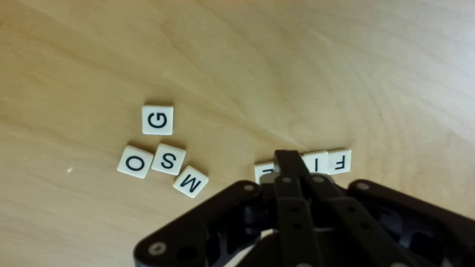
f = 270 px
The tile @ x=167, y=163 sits 18 centimeters from the camera.
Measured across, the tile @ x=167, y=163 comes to 2 centimeters.
